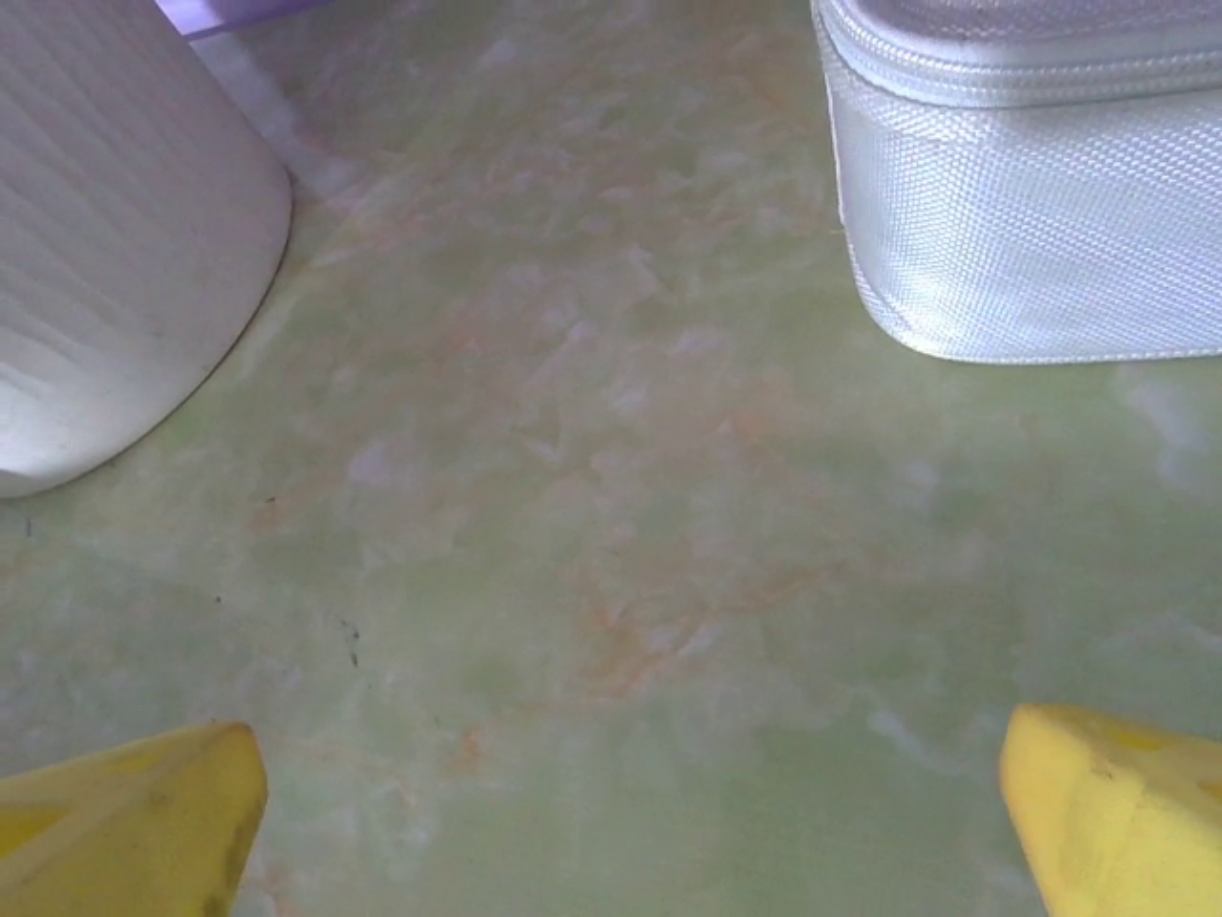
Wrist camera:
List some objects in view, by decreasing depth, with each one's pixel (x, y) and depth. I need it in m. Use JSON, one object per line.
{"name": "white ribbed pot", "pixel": [144, 222], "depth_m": 0.279}
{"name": "silver zippered case", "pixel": [1020, 180], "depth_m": 0.142}

